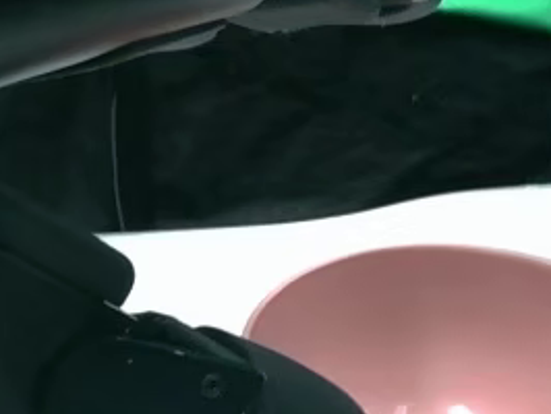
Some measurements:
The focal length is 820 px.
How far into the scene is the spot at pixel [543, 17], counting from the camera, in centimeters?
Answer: ~83.2 cm
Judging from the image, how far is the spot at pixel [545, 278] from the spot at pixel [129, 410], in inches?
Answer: ~6.9 in
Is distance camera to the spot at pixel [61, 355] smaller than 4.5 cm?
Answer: no
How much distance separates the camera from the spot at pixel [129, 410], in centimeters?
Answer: ~10.6 cm
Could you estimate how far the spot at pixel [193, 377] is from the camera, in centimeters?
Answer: ~11.2 cm
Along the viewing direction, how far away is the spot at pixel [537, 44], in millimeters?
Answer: ~842 mm
